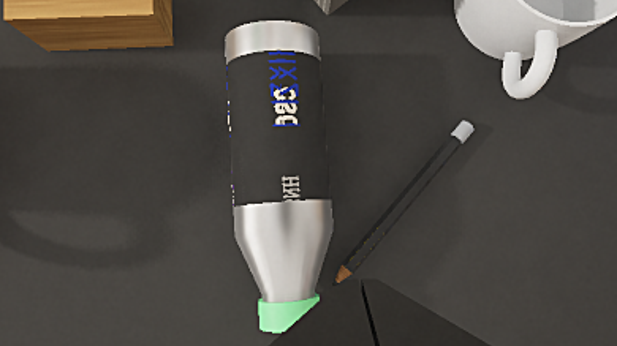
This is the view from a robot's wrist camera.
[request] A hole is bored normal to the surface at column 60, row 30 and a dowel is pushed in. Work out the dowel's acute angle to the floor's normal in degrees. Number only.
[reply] 90
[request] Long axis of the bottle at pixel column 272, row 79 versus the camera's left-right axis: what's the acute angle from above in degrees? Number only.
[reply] 86
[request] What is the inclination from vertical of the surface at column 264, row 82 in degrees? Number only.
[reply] 79
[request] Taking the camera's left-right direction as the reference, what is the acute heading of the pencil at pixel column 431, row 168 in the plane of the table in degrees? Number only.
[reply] 48
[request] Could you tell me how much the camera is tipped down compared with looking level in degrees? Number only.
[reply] 84
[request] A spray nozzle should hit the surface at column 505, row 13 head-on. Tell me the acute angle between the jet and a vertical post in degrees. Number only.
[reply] 89
